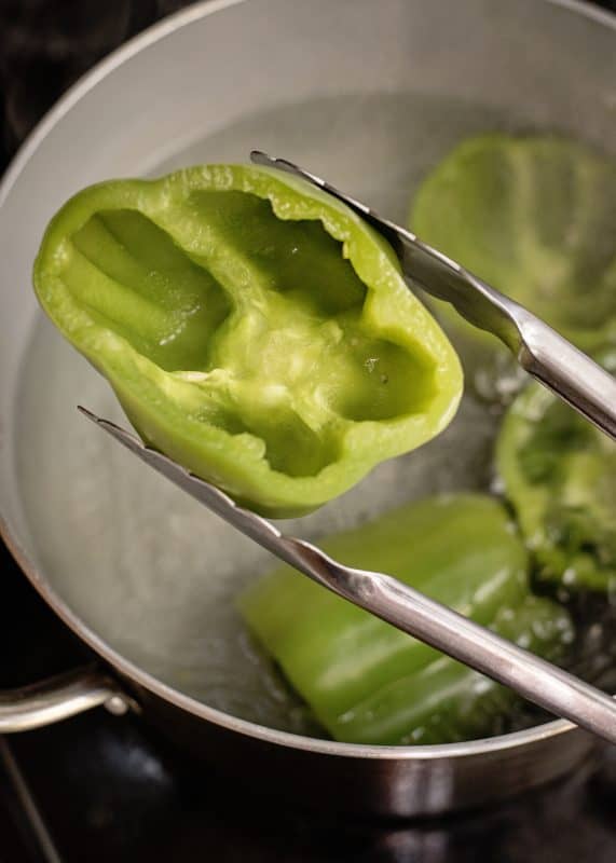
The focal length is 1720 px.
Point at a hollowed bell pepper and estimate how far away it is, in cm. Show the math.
Location: (248, 330)
Opposite edges: (57, 217), (436, 434)
Size in the image = sqrt((436 - 57)^2 + (434 - 217)^2) = 437 px
True size ≈ 9.0 cm
Distance = focal length * true size / size in the image = 1720 * 9.0 / 437 = 35.4 cm
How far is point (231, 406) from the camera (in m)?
0.356
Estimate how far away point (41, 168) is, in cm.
43.9
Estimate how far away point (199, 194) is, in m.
0.351
